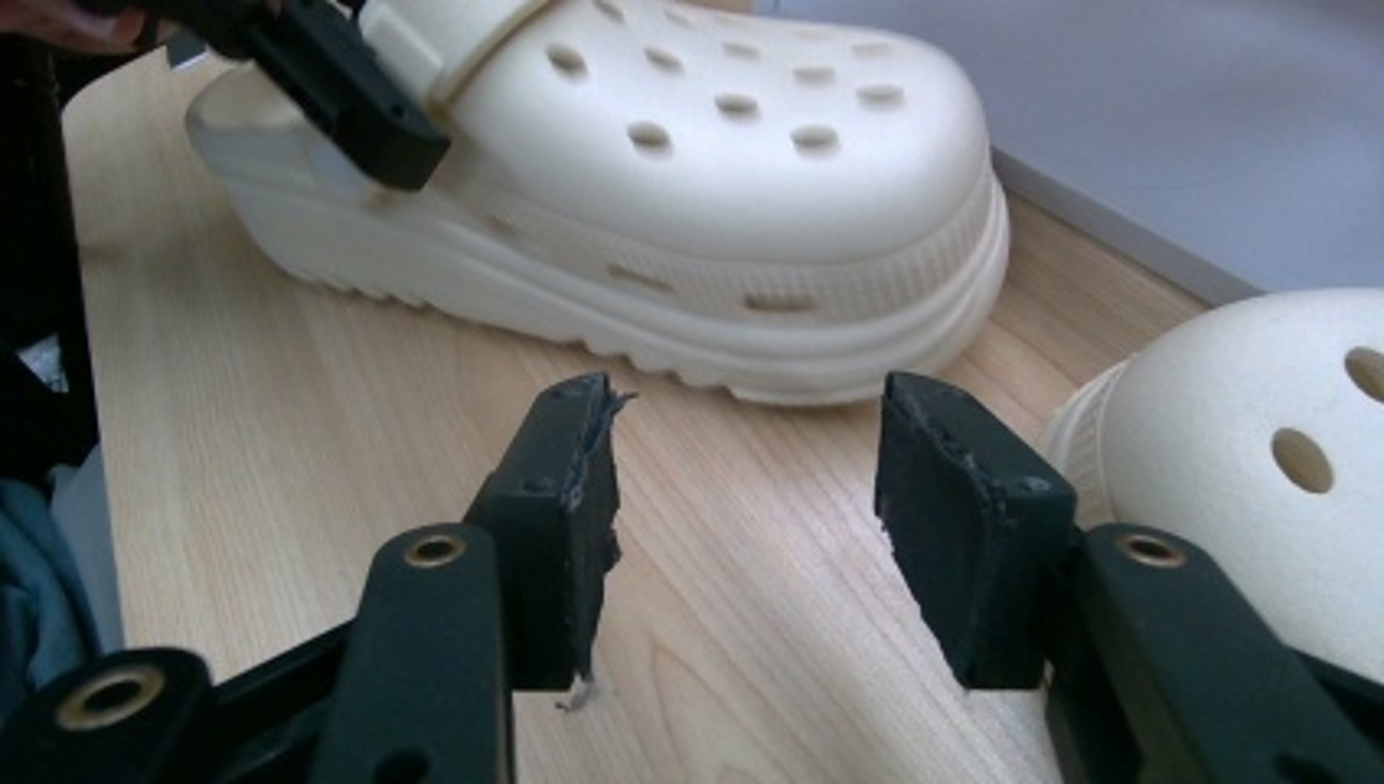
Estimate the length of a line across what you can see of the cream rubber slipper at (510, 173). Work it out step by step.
True span ~ 24.6 cm
Edge pixels: (189, 128), (1007, 243)
Apparent span = sqrt((1007 - 189)**2 + (243 - 128)**2) = 826 px
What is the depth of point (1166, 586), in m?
0.063
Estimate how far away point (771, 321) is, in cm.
17.4
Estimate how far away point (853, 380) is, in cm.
18.1
